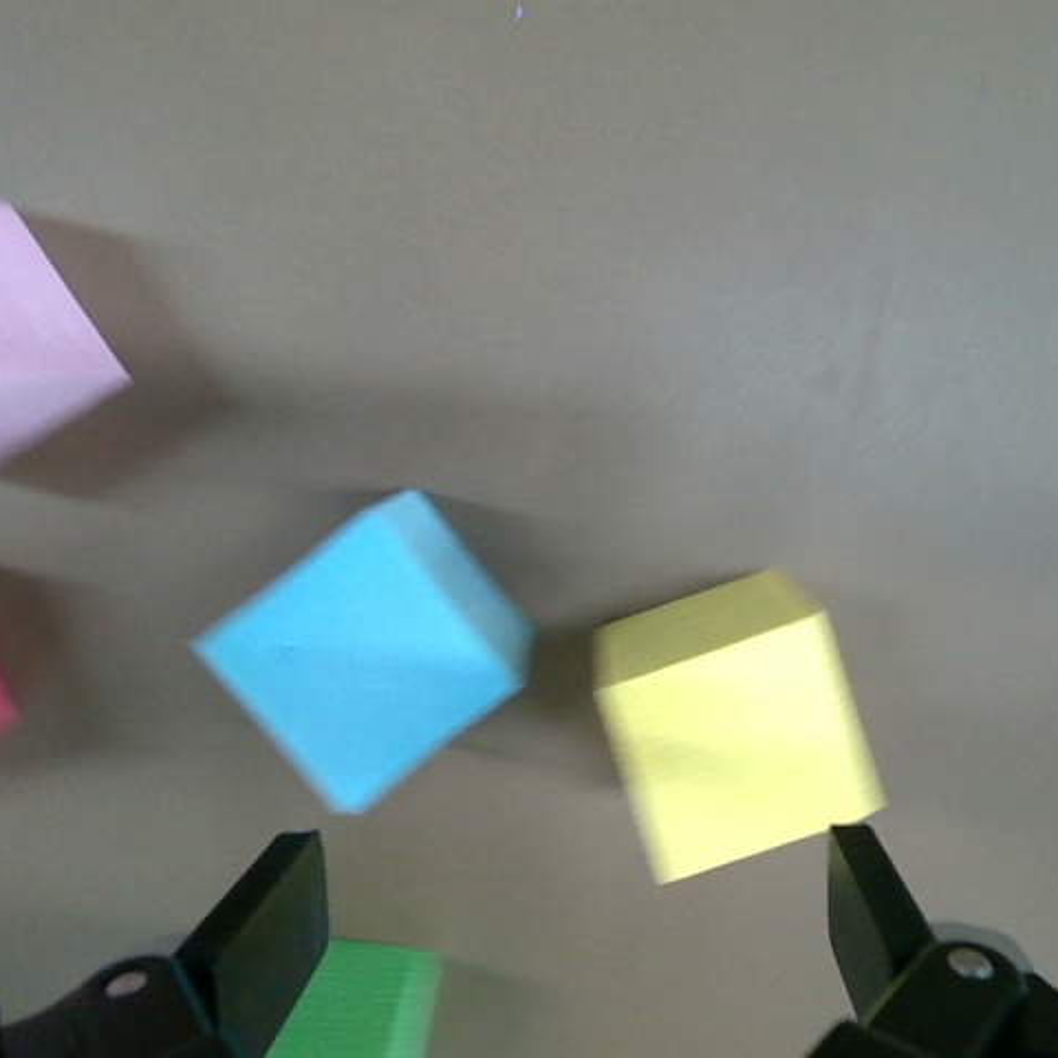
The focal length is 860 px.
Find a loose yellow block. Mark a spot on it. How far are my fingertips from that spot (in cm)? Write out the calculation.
Where the fingertips would meet: pixel (577, 843), depth: about 16.4 cm
Loose yellow block: pixel (739, 724), depth: about 23.0 cm
Forward = object depth - fingertip depth = 23.0 - 16.4 = 6.6 cm
Right of the fingertips: about 3.9 cm
Down from the fingertips: about -0.8 cm
Distance = sqrt(forward^2 + right^2 + down^2) = sqrt(6.6^2 + 3.9^2 + (-0.8)^2) = 7.7 cm
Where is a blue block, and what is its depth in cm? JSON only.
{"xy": [366, 644], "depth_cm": 22.5}
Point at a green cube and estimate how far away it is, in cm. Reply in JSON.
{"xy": [353, 999], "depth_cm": 27.4}
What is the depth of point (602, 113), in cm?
26.1
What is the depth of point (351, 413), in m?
0.272
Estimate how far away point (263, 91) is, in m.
0.255
